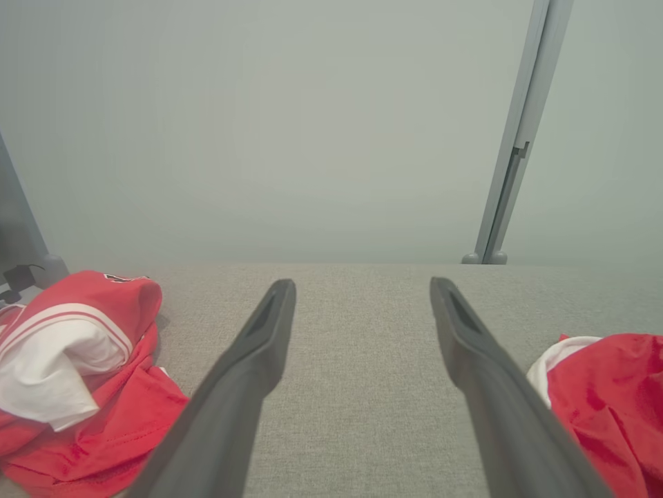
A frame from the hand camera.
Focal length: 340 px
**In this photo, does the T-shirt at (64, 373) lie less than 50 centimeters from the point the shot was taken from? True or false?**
True

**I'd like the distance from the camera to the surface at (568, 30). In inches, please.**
22.8 inches

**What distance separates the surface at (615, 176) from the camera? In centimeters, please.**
69.6 centimeters

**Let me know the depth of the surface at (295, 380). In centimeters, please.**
30.1 centimeters

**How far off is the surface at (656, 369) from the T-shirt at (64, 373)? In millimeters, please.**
464 millimeters

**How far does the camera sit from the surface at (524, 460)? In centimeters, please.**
5.0 centimeters

